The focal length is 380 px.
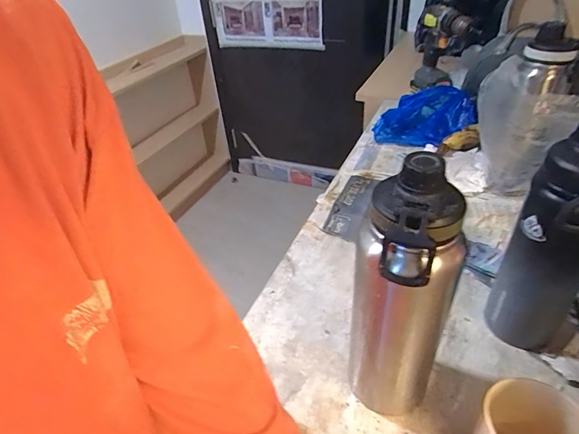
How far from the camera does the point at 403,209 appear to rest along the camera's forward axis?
26.4 centimetres

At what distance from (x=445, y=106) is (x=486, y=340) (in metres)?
0.60

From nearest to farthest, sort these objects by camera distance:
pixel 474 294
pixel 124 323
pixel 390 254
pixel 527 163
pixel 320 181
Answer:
pixel 124 323 → pixel 390 254 → pixel 474 294 → pixel 527 163 → pixel 320 181

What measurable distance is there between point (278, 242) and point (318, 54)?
3.674 ft

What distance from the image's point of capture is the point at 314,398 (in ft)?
1.42

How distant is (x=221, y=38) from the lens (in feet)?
6.55

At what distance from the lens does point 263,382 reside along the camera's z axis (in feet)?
1.07

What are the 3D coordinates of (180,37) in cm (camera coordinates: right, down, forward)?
(-60.2, -98.6, 208.9)

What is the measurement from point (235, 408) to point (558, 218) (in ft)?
1.06

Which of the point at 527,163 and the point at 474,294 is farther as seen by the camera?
the point at 527,163

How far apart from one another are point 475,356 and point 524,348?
6.1cm

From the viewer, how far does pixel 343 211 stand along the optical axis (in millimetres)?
687

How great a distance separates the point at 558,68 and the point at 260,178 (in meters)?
2.02

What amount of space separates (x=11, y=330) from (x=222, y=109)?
237.1cm

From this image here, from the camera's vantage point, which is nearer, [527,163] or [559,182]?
[559,182]

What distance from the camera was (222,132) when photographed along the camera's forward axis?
8.159ft

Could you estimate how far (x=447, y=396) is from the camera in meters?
0.42

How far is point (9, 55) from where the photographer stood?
6.82 inches

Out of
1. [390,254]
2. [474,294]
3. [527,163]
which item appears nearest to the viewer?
[390,254]

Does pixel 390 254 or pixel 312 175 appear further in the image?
pixel 312 175

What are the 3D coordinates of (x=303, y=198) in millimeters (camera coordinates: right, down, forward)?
(85, -116, 2379)

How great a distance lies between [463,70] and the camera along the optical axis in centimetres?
103.8

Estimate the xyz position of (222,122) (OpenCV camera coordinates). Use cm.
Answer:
(-43.1, -60.7, 244.6)
